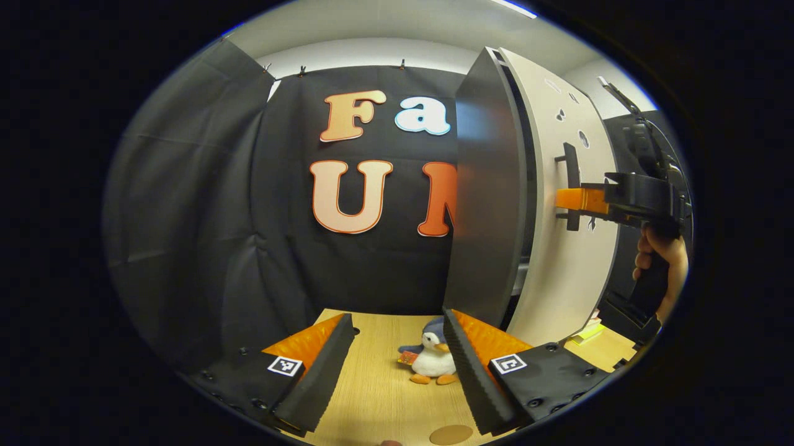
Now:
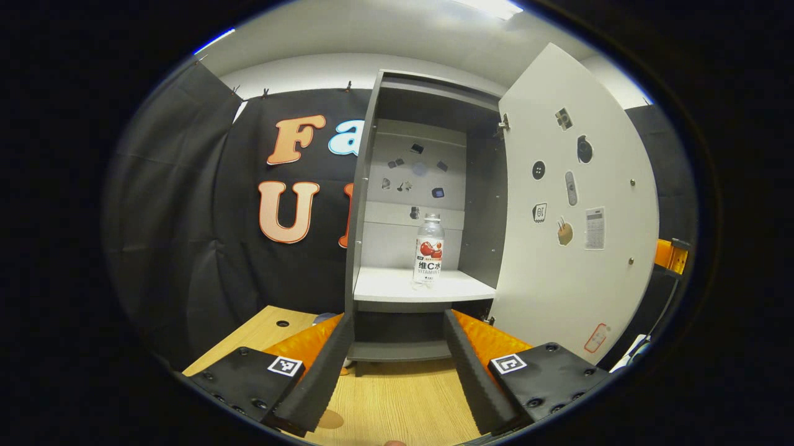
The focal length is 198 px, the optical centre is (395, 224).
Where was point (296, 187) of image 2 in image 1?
[363, 166]
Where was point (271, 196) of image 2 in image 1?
[328, 177]
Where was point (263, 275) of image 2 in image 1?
[319, 274]
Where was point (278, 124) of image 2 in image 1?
[327, 99]
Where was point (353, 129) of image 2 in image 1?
[420, 105]
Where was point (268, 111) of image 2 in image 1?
[310, 88]
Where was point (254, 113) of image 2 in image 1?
[292, 90]
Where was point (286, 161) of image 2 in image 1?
[345, 137]
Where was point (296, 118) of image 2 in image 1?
[349, 93]
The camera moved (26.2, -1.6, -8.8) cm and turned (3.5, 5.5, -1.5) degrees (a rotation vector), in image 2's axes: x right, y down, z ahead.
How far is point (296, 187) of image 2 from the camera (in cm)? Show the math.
In image 1: (363, 166)
Lens distortion: too large to triangulate
Depth: about 82.4 cm
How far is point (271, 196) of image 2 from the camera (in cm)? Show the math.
In image 1: (328, 177)
Lens distortion: too large to triangulate
Depth: about 80.5 cm
